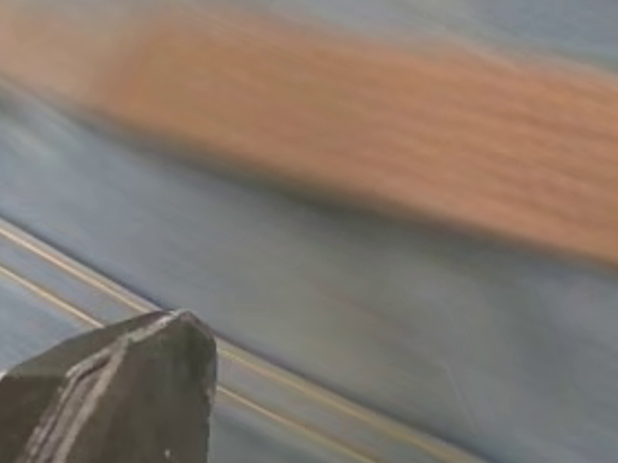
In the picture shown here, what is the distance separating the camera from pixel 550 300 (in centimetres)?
16.0

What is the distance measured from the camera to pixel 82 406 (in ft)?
0.24

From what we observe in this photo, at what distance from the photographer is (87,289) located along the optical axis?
208 millimetres

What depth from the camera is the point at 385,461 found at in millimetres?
163

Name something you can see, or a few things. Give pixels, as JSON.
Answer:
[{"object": "belt", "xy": [469, 148]}]
